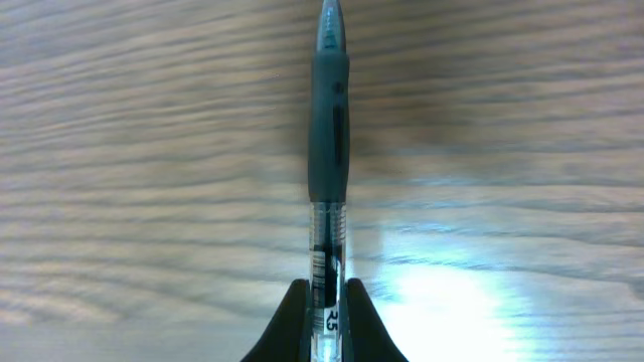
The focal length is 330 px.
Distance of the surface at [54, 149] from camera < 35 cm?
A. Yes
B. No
A
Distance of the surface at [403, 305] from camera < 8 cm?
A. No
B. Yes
A
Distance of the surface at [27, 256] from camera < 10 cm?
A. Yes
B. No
B
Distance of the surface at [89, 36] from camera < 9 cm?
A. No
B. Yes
A
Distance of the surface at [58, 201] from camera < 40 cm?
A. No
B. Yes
B
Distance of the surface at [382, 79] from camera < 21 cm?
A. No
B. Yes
B
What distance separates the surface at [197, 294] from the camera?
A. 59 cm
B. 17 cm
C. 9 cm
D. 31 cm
B
